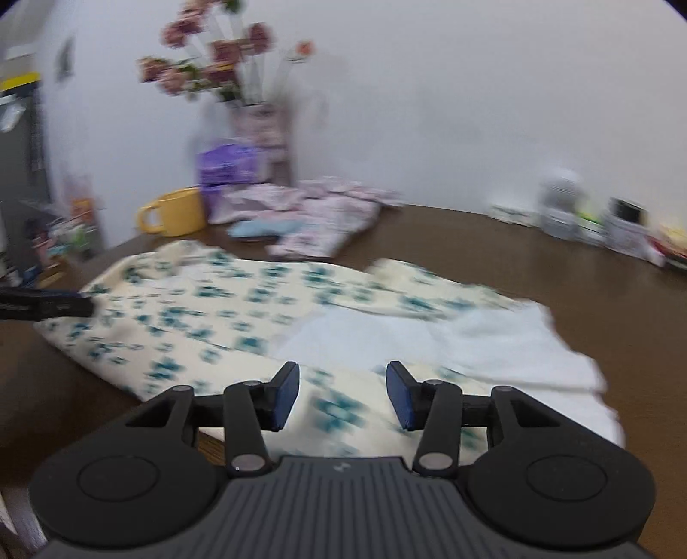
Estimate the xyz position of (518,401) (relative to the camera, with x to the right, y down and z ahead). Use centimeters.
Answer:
(5.0, 3.1, 7.8)

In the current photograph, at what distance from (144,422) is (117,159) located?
1.599 metres

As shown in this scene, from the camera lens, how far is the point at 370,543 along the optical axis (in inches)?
1.44

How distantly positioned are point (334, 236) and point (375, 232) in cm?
10.0

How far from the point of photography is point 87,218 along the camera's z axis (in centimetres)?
137.2

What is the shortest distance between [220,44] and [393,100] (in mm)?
394

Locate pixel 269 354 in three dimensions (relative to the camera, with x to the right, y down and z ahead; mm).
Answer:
(-61, 53, 259)

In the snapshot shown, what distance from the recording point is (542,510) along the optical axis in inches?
1.43

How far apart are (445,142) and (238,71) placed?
474 millimetres

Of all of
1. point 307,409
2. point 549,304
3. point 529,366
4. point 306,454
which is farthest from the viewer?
point 549,304

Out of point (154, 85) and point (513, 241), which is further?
point (154, 85)

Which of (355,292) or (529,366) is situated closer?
(529,366)

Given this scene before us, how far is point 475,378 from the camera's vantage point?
0.711 feet

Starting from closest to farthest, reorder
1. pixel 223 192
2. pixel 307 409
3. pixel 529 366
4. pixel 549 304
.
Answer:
pixel 307 409
pixel 529 366
pixel 549 304
pixel 223 192

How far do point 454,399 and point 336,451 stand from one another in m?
0.109

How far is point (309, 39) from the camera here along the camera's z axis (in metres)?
0.597

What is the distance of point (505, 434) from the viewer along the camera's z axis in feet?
0.208

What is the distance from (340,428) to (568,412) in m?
0.166

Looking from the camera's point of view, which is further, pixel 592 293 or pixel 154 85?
pixel 154 85

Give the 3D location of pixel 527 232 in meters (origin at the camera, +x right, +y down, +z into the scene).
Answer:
(0.344, -0.108, 0.522)

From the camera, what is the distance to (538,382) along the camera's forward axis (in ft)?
0.661

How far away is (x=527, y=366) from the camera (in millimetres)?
218

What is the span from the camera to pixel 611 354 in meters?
0.228
